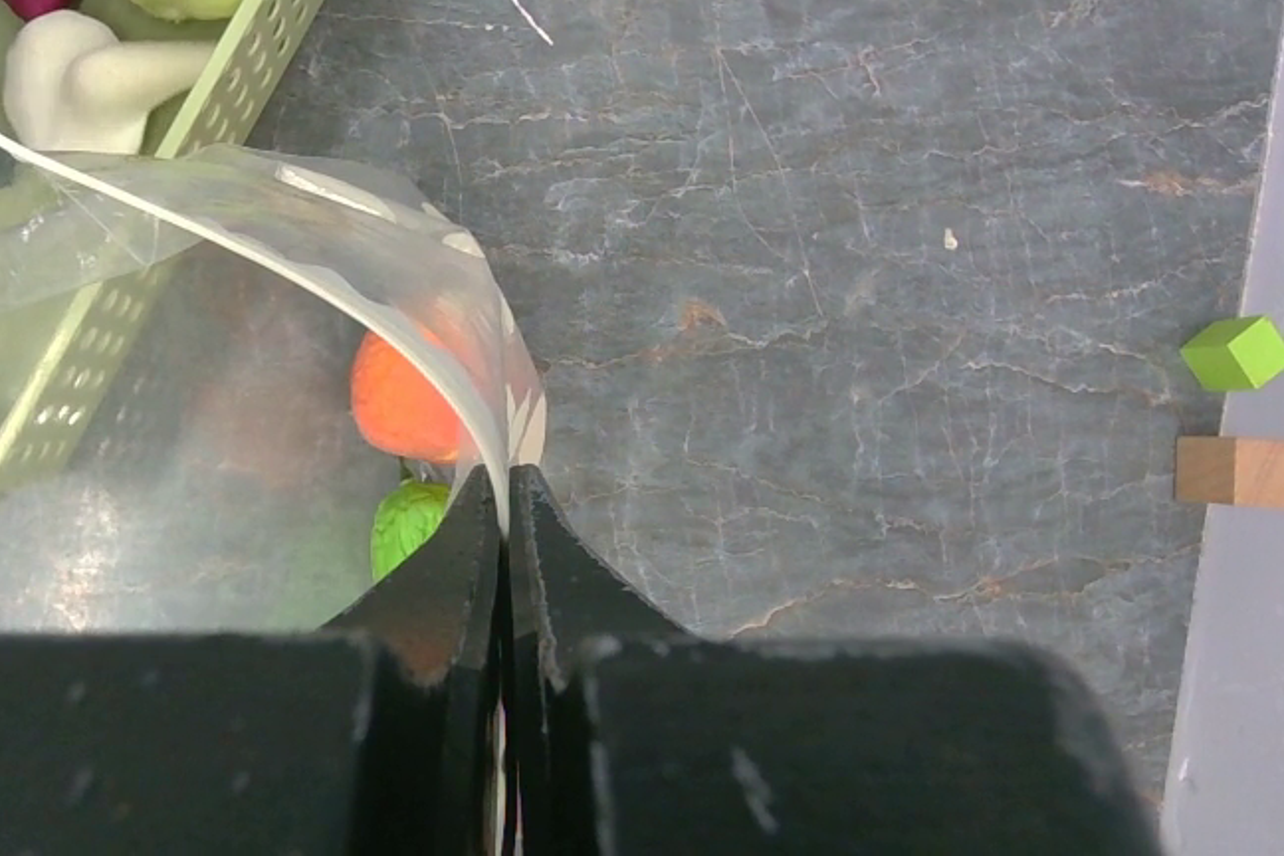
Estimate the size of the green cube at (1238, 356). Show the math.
Physical size ≈ 3.3 cm
Edges: (1216, 323), (1259, 387)
Size in pixels = √((1259 - 1216)² + (387 - 323)²) = 77 px
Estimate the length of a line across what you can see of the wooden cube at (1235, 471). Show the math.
Physical size ≈ 2.8 cm
Edges: (1234, 503), (1238, 438)
Size in pixels = √((1238 - 1234)² + (503 - 438)²) = 65 px
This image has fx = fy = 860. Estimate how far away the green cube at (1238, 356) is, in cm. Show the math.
Depth = focal length × physical size / size in pixels = 860 × 3.3 / 77 = 36.9 cm
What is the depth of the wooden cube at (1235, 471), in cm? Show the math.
Depth = focal length × physical size / size in pixels = 860 × 2.8 / 65 = 37.0 cm
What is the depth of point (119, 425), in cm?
34.4
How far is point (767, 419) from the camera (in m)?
0.374
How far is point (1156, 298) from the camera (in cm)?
39.8
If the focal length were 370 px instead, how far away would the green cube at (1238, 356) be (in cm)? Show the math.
Depth = focal length × physical size / size in pixels = 370 × 3.3 / 77 = 15.9 cm
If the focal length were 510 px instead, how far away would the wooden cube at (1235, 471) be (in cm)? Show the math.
Depth = focal length × physical size / size in pixels = 510 × 2.8 / 65 = 22.0 cm
